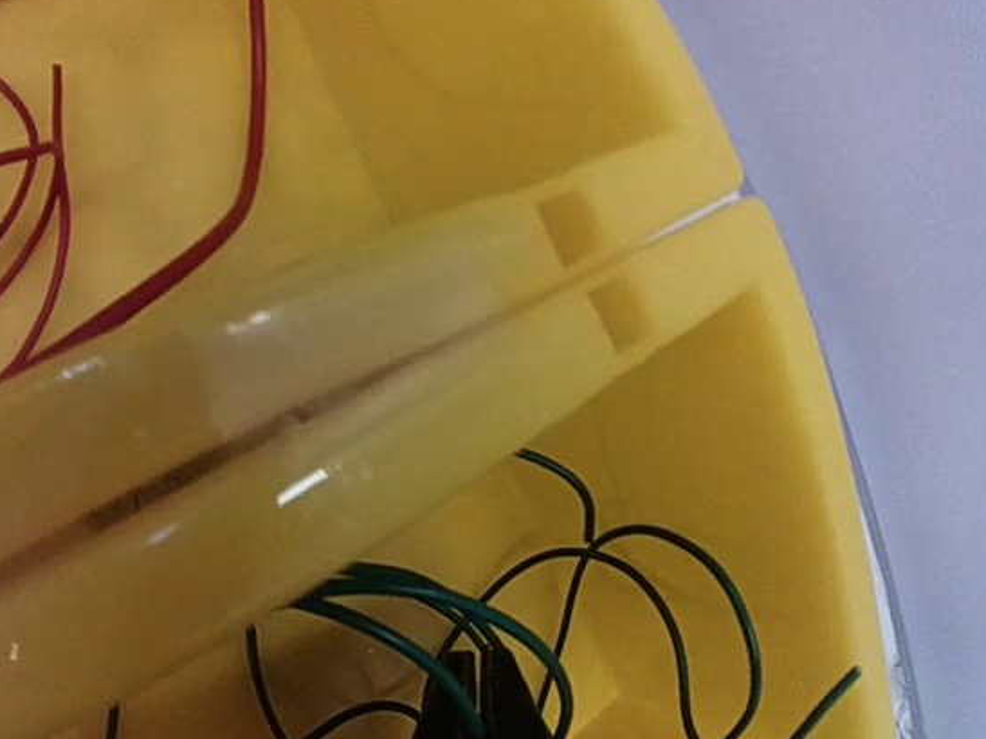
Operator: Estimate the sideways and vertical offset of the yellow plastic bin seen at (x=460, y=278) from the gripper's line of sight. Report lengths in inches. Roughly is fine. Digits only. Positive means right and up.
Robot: (+0, +3)
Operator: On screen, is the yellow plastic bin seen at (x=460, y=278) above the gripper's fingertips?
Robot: yes
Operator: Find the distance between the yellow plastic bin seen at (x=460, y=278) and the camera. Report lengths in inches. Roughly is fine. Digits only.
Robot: 2
